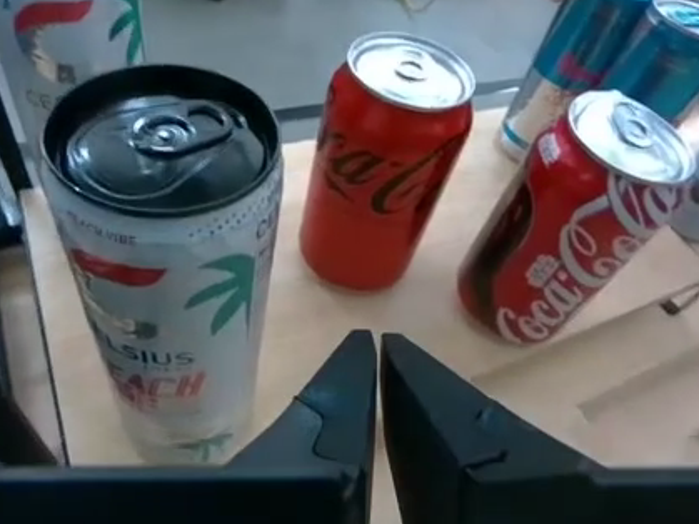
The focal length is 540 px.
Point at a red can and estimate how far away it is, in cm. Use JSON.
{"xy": [588, 202], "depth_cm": 21.2}
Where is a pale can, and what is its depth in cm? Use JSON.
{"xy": [59, 2], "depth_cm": 18.1}
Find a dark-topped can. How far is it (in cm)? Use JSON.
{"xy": [162, 169], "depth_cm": 11.9}
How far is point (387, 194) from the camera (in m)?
0.234
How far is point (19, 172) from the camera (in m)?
0.293
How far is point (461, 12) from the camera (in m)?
2.522
